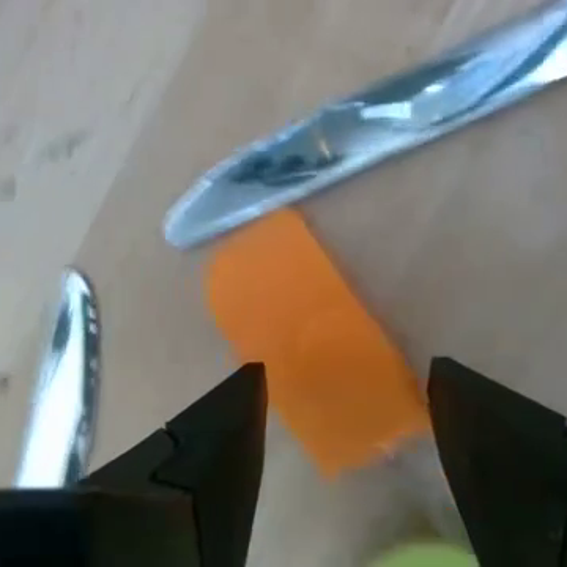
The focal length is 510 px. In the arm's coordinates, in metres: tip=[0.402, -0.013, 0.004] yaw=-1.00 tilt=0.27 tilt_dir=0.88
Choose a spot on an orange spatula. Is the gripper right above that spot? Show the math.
Orange spatula: at (315, 355)
Where the gripper would land: (342, 371)
Offset right in the picture ≈ -0.006 m
Offset up in the picture ≈ 0.004 m
Picture right, in the arm's axes = (cos(yaw), sin(yaw)) = (cos(-1.00), sin(-1.00)) = (0.540, -0.841)
Picture up, in the arm's axes = (-sin(yaw), cos(yaw)) = (0.841, 0.540)
Move = offset right × picture right + offset up × picture up = -0.006 × (0.540, -0.841) + 0.004 × (0.841, 0.540) = (0.000, 0.007) m
New position = tip + move = (0.402, -0.013) + (0.000, 0.007) = (0.402, -0.006) m
Length of the move = √(0.000² + 0.007²) = 0.007 m
Lined up (within 0.02 m)? 0.007 < 0.02, so yes
